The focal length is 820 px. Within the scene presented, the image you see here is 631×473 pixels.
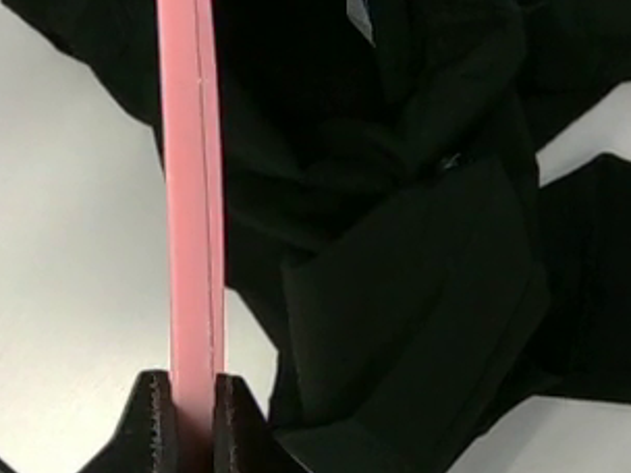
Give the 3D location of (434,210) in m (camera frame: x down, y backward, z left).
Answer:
(-0.011, -0.369, -0.051)

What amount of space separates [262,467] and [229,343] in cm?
37.0

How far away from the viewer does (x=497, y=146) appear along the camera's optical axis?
383 millimetres

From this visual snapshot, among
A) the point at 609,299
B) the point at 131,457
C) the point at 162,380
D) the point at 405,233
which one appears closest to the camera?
the point at 131,457

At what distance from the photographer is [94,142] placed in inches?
20.06

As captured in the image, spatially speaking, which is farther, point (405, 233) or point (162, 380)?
point (405, 233)

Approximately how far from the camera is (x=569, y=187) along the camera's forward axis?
45.5cm

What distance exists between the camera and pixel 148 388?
125 millimetres

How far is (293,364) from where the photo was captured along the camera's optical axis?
44.1 cm

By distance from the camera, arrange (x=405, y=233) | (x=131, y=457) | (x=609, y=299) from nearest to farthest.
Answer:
(x=131, y=457), (x=405, y=233), (x=609, y=299)

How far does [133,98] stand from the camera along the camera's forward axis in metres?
0.44

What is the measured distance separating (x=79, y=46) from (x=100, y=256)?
0.408 feet

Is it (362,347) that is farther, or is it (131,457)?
(362,347)

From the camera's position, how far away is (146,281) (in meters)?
0.48

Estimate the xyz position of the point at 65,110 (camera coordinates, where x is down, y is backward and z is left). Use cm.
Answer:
(-8.2, -52.0, 16.4)

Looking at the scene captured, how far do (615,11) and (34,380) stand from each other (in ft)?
1.26

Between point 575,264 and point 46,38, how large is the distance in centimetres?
34.6

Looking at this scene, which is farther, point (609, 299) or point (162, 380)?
point (609, 299)

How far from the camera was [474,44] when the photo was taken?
0.37 m

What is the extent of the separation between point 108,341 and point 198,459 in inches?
15.16

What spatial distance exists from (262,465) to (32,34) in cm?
51.4

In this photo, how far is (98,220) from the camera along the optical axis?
493 millimetres

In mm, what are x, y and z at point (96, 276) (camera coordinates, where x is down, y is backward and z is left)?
(25, -482, 133)
